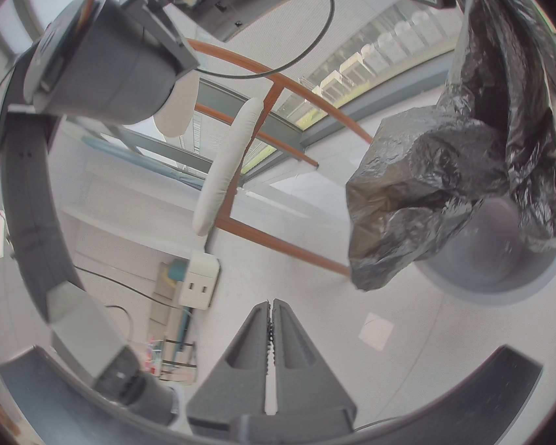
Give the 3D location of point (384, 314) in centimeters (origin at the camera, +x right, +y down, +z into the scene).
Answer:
(26.0, 22.5, 34.7)

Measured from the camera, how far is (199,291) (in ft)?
5.463

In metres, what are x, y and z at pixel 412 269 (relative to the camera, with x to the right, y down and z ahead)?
(0.311, 0.112, 0.326)

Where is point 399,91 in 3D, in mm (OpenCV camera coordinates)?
(412, -426, 399)

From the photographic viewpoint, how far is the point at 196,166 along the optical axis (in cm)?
218.7

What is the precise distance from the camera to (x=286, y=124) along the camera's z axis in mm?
914

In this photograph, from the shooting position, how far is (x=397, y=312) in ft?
1.054

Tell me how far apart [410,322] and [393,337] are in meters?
0.054

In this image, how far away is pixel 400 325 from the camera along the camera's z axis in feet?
0.990

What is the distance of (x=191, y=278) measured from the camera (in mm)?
1622

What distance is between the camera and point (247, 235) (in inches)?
13.05

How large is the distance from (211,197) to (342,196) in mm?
489

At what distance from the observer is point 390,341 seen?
11.99 inches

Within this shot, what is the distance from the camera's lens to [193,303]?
65.08 inches

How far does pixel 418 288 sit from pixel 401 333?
0.351 ft
